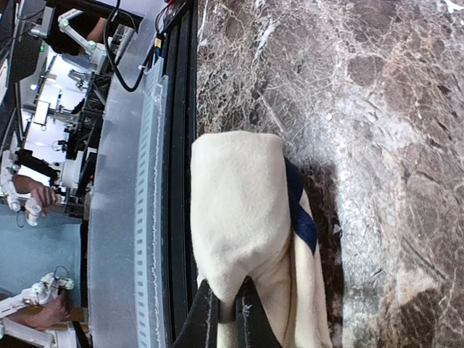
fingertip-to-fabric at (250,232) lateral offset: Right 0.3 inches
